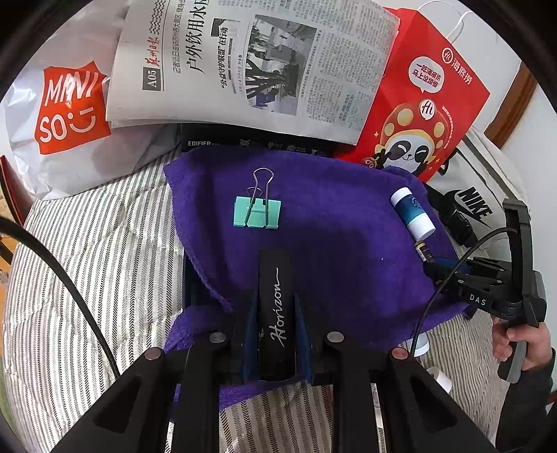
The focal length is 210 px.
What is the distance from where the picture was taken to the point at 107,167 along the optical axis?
16.5 cm

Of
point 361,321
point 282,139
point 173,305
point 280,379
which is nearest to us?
point 280,379

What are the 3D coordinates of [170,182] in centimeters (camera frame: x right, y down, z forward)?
(-9.7, -5.6, 17.8)

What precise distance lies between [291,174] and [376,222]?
0.123m

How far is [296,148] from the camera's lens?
0.880 feet

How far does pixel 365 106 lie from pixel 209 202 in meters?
0.209

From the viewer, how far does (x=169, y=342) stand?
102 millimetres

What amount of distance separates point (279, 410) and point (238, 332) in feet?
0.311

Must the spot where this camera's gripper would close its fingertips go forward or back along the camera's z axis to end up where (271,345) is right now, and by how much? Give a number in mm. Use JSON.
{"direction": "back", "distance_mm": 26}

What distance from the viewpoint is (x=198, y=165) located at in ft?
0.602

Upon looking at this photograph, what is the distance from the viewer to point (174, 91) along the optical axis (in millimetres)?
100

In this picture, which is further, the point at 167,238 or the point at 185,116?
the point at 167,238

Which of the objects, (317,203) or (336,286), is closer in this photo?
(336,286)

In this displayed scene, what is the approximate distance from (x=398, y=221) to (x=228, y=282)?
243 millimetres

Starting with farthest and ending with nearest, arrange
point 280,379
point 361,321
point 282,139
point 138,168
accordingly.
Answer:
1. point 282,139
2. point 138,168
3. point 361,321
4. point 280,379

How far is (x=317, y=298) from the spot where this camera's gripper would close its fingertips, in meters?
0.059

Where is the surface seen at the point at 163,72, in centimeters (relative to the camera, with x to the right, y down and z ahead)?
(-7.1, -10.8, 9.1)

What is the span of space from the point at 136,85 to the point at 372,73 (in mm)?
232

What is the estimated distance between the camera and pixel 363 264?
0.679ft

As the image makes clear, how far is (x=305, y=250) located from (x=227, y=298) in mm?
90

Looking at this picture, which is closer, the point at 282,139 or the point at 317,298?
the point at 317,298

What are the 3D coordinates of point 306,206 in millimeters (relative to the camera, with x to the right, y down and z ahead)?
(35, -38, 230)

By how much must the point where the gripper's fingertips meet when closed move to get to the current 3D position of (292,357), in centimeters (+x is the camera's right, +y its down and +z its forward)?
(1.0, 2.6, -3.0)

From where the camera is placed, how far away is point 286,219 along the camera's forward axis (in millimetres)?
212

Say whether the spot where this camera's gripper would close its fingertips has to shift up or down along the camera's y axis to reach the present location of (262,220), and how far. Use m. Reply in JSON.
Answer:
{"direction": "up", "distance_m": 0.055}

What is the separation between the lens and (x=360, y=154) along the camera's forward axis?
26.8 cm

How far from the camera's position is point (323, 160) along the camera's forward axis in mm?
238
